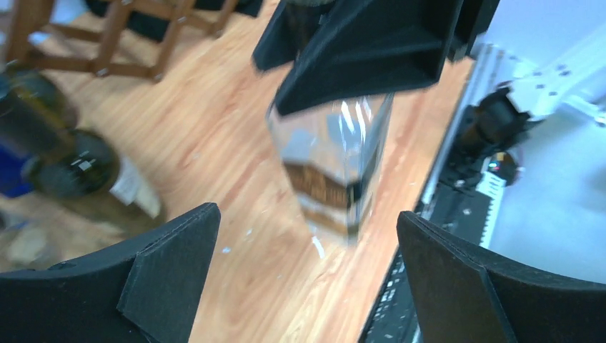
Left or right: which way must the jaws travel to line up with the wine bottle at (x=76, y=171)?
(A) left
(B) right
(A)
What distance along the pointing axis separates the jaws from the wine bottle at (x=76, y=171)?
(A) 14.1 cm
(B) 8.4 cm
(B)
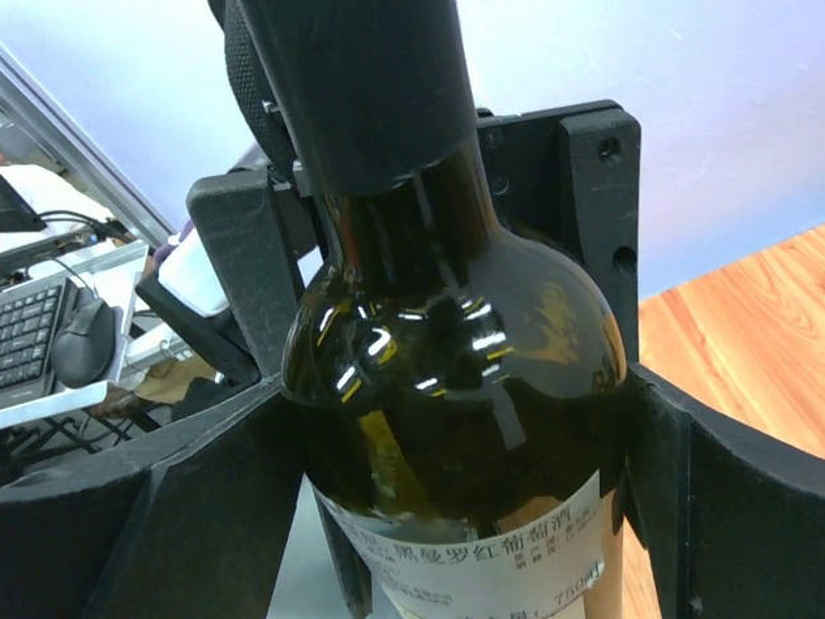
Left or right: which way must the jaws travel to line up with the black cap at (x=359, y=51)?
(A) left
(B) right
(A)
